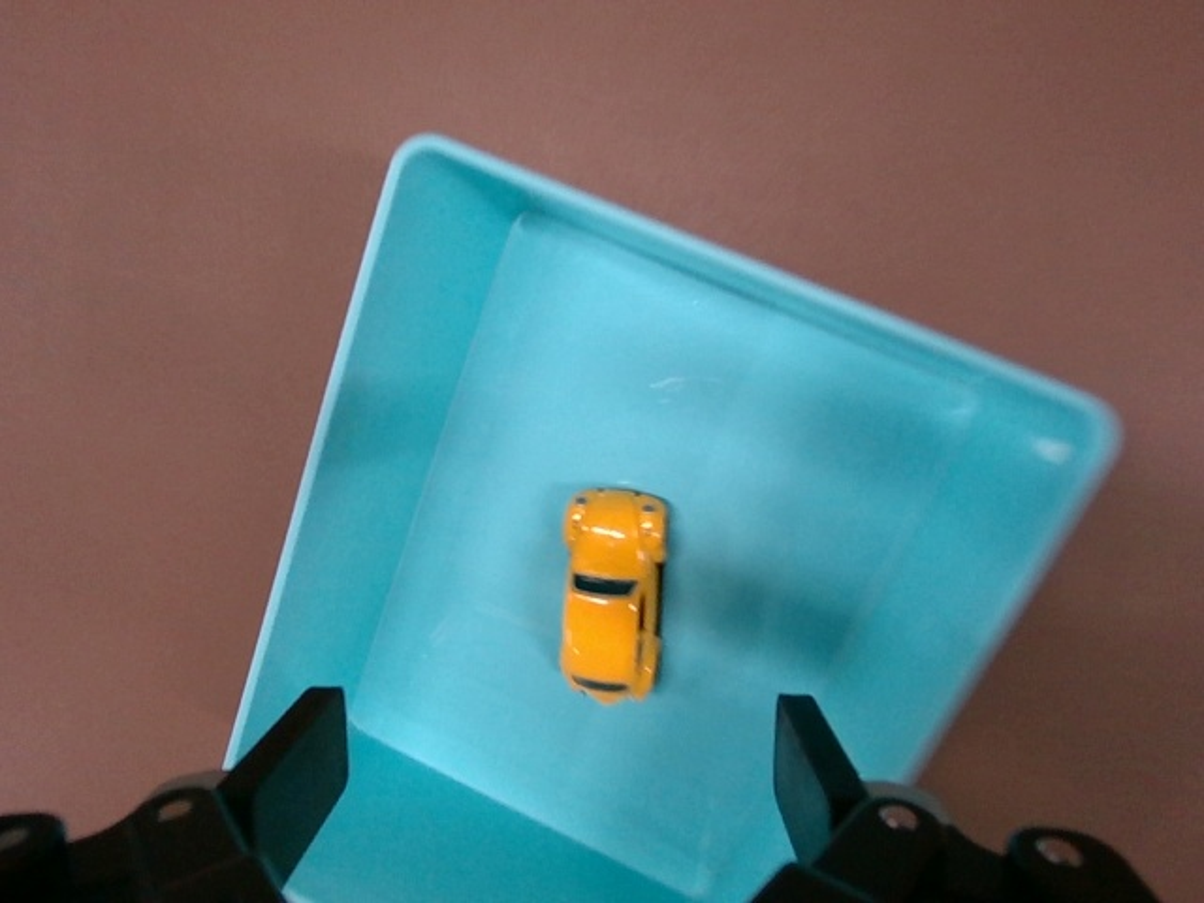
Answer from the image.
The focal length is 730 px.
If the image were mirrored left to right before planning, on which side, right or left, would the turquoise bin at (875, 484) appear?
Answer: left
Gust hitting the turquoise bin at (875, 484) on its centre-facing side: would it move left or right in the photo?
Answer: right
